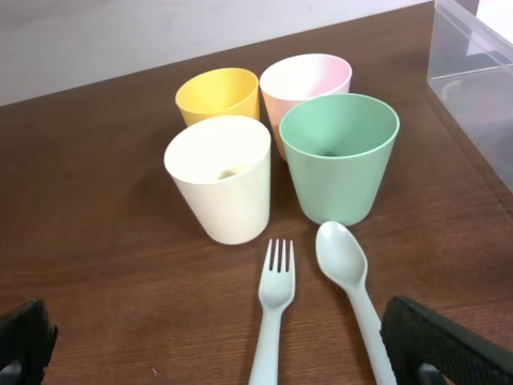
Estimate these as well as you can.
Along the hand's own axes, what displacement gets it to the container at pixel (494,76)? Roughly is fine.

20 centimeters right; 4 centimeters up; 20 centimeters forward

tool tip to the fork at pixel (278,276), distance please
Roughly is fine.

17 centimeters

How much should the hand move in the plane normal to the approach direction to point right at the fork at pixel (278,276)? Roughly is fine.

4 centimeters right; 9 centimeters down

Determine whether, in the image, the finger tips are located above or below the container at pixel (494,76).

below

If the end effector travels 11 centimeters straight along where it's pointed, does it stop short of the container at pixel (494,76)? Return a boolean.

true

